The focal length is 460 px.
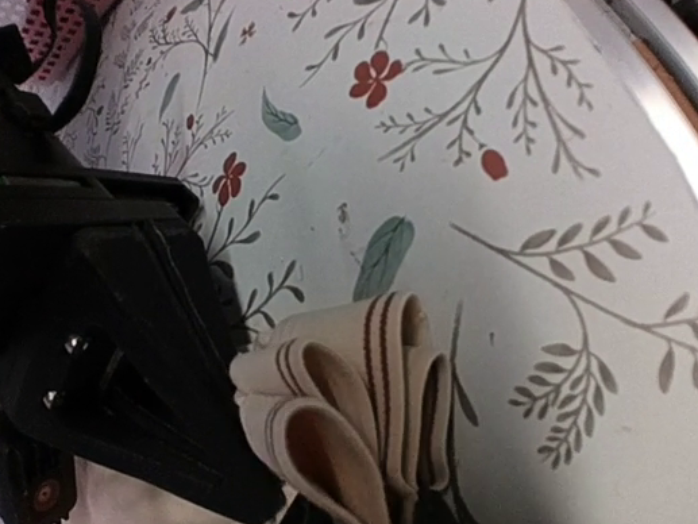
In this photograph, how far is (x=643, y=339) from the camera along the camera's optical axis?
0.248ft

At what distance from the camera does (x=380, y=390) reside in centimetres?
8.8

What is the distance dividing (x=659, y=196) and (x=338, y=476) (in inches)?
3.33

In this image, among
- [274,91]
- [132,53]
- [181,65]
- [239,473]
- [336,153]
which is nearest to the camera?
[239,473]

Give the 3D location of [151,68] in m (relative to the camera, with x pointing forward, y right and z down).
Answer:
(0.227, -0.111, -0.109)

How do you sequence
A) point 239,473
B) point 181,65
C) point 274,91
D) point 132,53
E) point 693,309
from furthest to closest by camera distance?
point 132,53 → point 181,65 → point 274,91 → point 239,473 → point 693,309

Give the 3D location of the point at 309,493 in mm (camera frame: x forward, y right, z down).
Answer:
(77, -8, 42)

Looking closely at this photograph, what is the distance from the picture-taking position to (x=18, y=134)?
4.25 inches

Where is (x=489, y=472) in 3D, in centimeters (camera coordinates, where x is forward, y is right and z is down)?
(8.8, 3.0, 4.5)

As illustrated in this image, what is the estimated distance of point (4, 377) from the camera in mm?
99

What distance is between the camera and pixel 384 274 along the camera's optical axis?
11.3cm

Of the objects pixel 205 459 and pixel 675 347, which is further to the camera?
pixel 205 459

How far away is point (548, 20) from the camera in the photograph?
10.0cm

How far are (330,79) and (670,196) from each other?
0.105 m

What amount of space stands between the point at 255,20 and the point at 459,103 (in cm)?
11.2

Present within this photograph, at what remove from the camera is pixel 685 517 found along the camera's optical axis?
6.2 cm

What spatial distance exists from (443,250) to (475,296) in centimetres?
1.4

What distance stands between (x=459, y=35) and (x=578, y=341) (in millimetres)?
86

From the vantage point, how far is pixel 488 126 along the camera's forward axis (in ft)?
0.343

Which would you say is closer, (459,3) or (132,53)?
(459,3)

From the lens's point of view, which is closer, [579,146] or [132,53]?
[579,146]

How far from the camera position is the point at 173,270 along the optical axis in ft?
0.360

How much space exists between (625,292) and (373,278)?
0.060m
